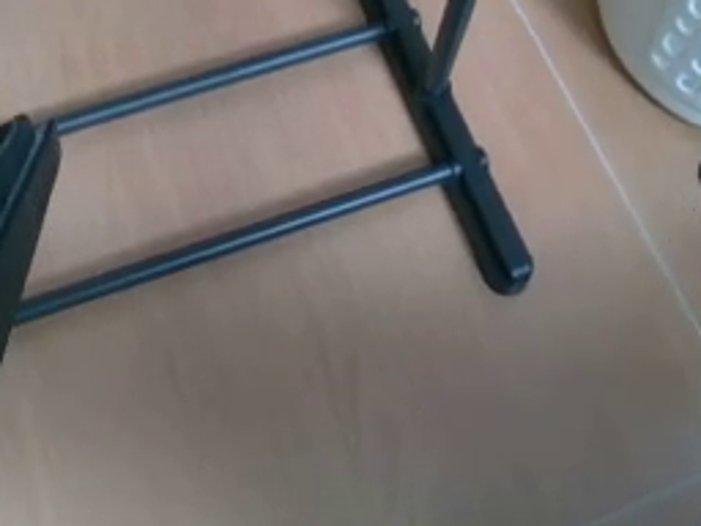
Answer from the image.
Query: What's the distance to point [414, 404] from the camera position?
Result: 768 mm
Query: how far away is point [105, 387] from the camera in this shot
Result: 751 mm
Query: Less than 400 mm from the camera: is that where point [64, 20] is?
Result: no
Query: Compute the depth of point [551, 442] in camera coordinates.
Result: 767 mm
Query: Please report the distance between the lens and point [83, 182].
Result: 802 mm
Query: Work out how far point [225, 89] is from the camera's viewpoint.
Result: 842 mm
